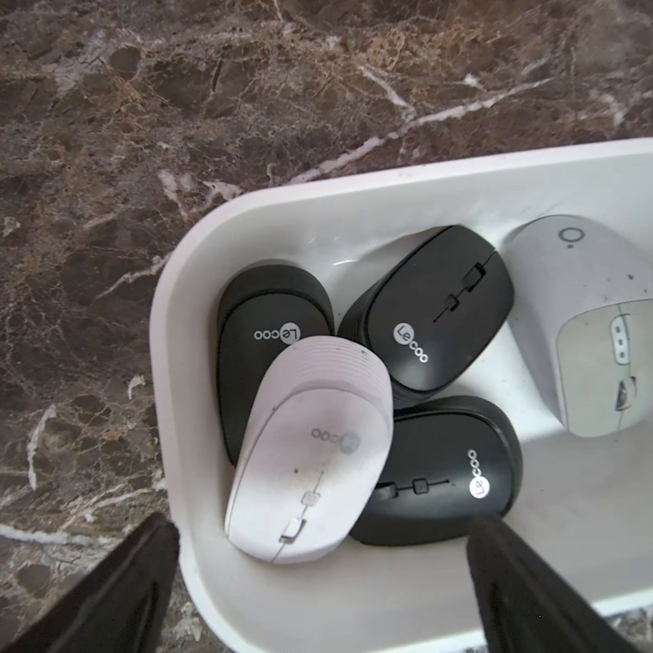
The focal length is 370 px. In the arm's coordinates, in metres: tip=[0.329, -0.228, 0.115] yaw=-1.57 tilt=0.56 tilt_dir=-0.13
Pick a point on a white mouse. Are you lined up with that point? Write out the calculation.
White mouse: at (318, 433)
Where the gripper would land: (314, 477)
Offset right in the picture ≈ 0.001 m
Offset up in the picture ≈ 0.015 m
Picture right, in the arm's axes = (cos(yaw), sin(yaw)) = (cos(-1.57), sin(-1.57)) = (0.001, -1.000)
Picture up, in the arm's axes = (-sin(yaw), cos(yaw)) = (1.000, 0.001)
Move = offset right · picture right + offset up · picture up = 0.001 · (0.001, -1.000) + 0.015 · (1.000, 0.001) = (0.015, -0.001) m
Goal = tip + move = (0.329, -0.228) + (0.015, -0.001) = (0.344, -0.229) m
Distance to move = √(0.015² + (-0.001)²) = 0.015 m
Lined up (within 0.02 m)? 0.015 < 0.02, so yes
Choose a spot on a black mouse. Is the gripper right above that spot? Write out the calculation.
Black mouse: at (427, 318)
Where the gripper would land: (314, 477)
Offset right in the picture ≈ 0.053 m
Offset up in the picture ≈ 0.059 m
Picture right, in the arm's axes = (cos(yaw), sin(yaw)) = (cos(-1.57), sin(-1.57)) = (0.001, -1.000)
Picture up, in the arm's axes = (-sin(yaw), cos(yaw)) = (1.000, 0.001)
Move = offset right · picture right + offset up · picture up = 0.053 · (0.001, -1.000) + 0.059 · (1.000, 0.001) = (0.059, -0.053) m
Goal = tip + move = (0.329, -0.228) + (0.059, -0.053) = (0.388, -0.281) m
Distance to move = √(0.059² + (-0.053)²) = 0.079 m
Lined up (within 0.02 m)? 0.079 ≥ 0.02, so no
